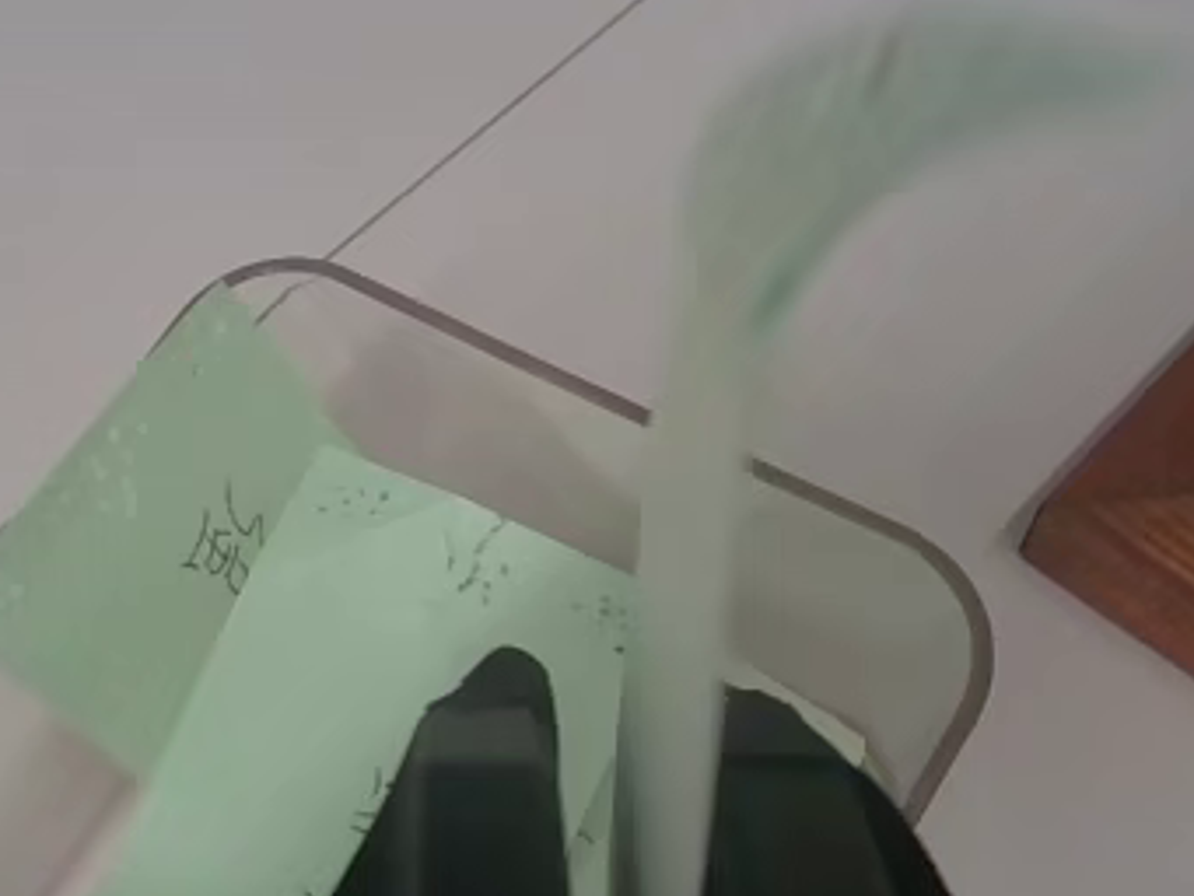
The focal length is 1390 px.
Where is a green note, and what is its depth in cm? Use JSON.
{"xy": [103, 600], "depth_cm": 16.9}
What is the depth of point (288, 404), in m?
0.179
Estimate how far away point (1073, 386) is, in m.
0.196
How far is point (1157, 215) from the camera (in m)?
0.204
